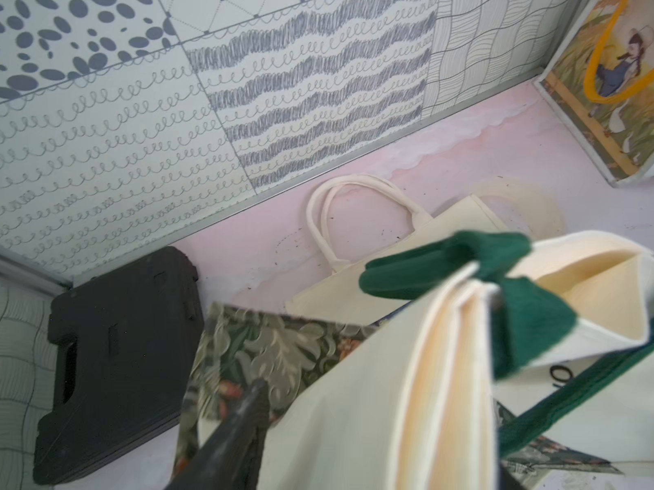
**Question:** The spot at <62, 336> is how far from the spot at <362, 50>?
Options: 11.8 inches | 5.9 inches | 23.5 inches
**Answer:** 23.5 inches

**Question:** How far is the spot at <114, 328> located from the spot at <118, 457>?
Options: 6.0 inches | 10.8 inches | 19.6 inches | 35.4 inches
**Answer:** 6.0 inches

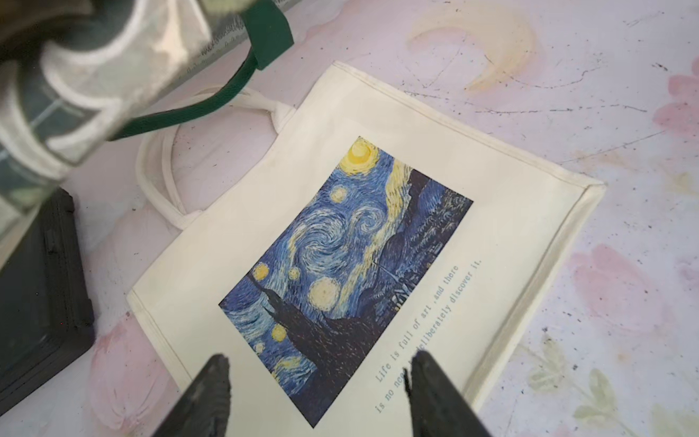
**Question:** The spot at <596, 17> is how far from the spot at <208, 375>?
Options: 20.7 inches | 4.8 inches | 9.9 inches
**Answer:** 20.7 inches

**Question:** How far is the spot at <65, 329> located from the spot at <60, 376>?
Options: 1.3 inches | 2.8 inches
**Answer:** 2.8 inches

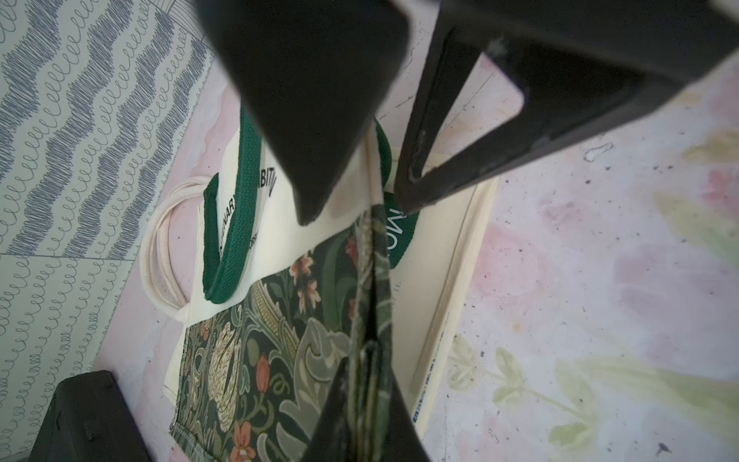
**Question:** The spot at <143, 307> is how far from the spot at <196, 78>?
Options: 7.3 inches | 10.6 inches | 22.9 inches | 15.6 inches
**Answer:** 15.6 inches

**Question:** How far is the spot at <181, 391> located from the spot at <636, 368>?
Options: 28.6 inches | 15.9 inches | 8.8 inches
**Answer:** 15.9 inches

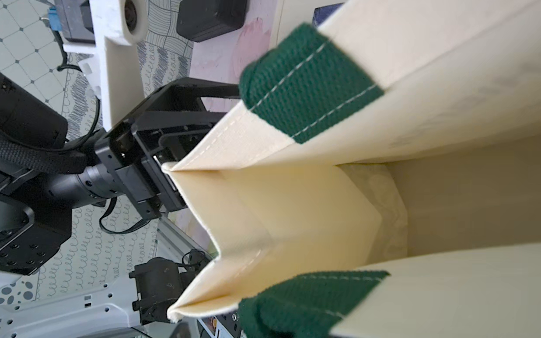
**Question:** The spot at <283, 106> is how far from the spot at <273, 19>?
Options: 38.4 inches | 18.1 inches
**Answer:** 18.1 inches

**Question:** How far is the spot at <164, 24> located from the spot at <302, 123>?
Options: 17.5 inches | 29.1 inches | 80.6 inches | 48.4 inches
**Answer:** 29.1 inches

